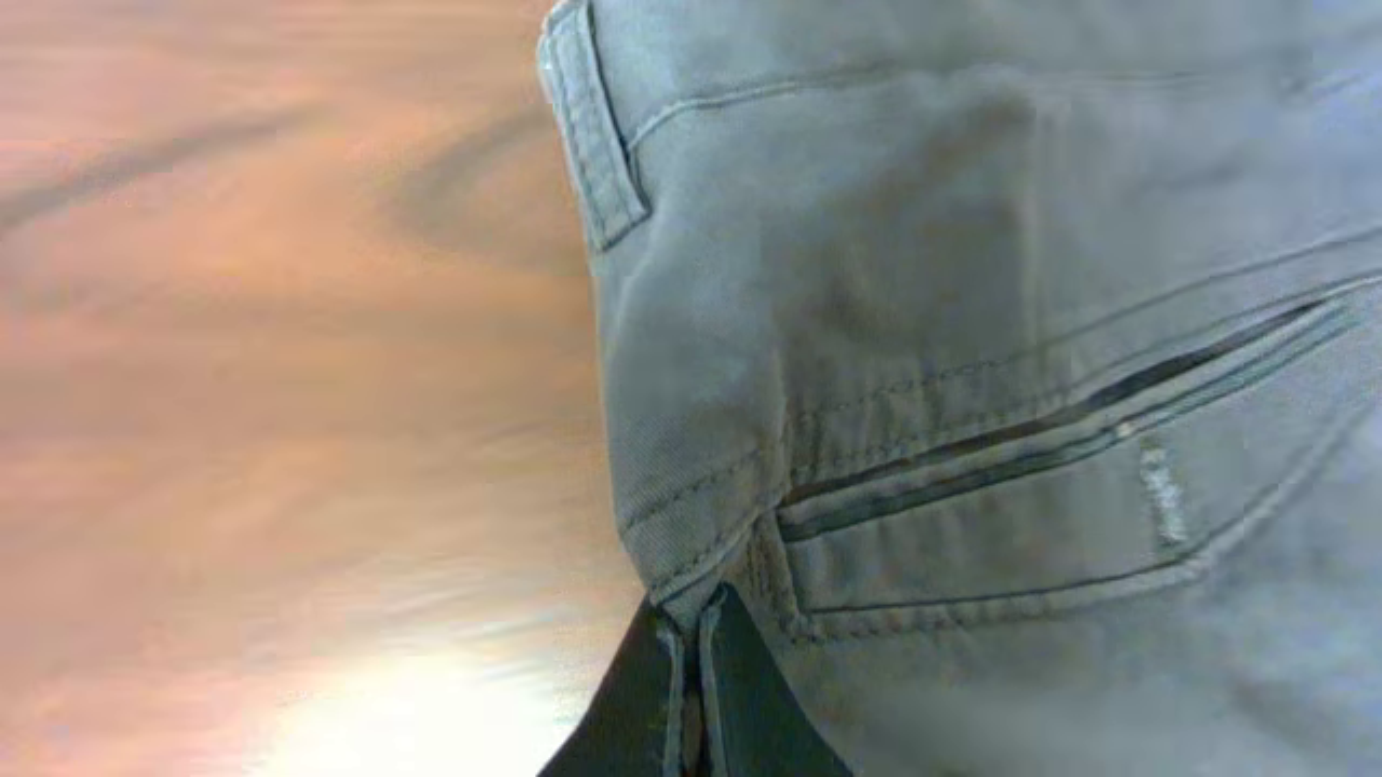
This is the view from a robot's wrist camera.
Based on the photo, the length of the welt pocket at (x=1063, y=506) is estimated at 14.2 cm.
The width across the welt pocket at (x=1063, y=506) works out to 4.4 cm.
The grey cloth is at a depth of 17.7 cm.
